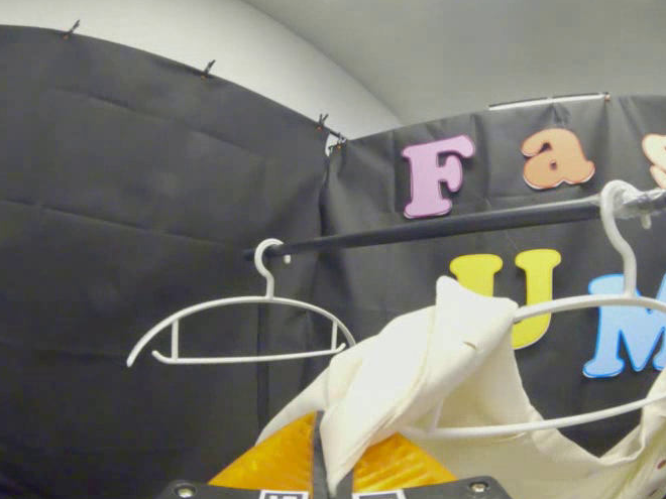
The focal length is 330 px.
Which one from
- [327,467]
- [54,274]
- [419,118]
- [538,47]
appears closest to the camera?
[327,467]

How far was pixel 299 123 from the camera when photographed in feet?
4.548

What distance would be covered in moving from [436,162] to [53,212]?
49.68 inches

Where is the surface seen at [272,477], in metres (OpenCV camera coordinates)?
(-0.019, 0.081, 0.076)

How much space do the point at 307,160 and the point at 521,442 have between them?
4.495ft

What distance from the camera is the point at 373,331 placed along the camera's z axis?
1014mm

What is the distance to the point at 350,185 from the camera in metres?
1.301

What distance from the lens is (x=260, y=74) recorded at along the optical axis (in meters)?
1.558

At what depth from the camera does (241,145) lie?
45.79 inches

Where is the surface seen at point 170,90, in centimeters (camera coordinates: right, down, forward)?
(-62.0, -69.1, 97.7)

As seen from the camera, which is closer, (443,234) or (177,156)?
(443,234)

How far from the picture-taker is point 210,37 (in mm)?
1325

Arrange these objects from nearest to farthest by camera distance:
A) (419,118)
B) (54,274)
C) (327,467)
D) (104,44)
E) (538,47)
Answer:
(327,467) → (54,274) → (104,44) → (538,47) → (419,118)

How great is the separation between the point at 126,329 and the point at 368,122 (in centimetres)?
222.8

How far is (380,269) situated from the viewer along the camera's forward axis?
109.0 centimetres

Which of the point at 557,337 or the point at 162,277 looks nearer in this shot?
the point at 557,337

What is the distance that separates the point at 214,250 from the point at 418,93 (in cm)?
233.9

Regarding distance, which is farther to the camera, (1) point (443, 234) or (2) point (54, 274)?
(2) point (54, 274)

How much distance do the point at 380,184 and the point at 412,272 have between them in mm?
424

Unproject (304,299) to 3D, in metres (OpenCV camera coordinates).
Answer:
(-0.105, 0.210, 1.164)

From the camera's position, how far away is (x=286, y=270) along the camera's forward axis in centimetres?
114.9

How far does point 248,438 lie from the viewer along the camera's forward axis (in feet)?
2.925

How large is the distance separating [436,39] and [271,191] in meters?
1.816
